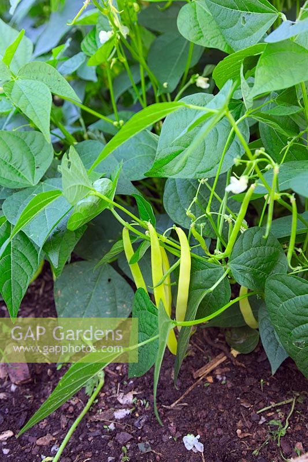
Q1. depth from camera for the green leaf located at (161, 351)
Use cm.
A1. The distance between the lens and the green leaf located at (161, 351) is 64.7 cm.

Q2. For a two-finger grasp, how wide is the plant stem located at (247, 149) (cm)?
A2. A grasp on the plant stem located at (247, 149) requires a jaw opening of about 0.4 cm.

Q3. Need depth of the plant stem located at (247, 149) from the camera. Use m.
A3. In this image, the depth of the plant stem located at (247, 149) is roughly 0.659 m.

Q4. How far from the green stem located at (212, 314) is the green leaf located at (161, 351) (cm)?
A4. distance from the green leaf located at (161, 351) to the green stem located at (212, 314) is roughly 10.8 cm

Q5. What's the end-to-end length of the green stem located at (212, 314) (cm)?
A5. Judging from the image, the green stem located at (212, 314) is about 9.0 cm long.

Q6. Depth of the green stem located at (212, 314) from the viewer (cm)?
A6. Measured from the camera, the green stem located at (212, 314) is 73.7 cm away.

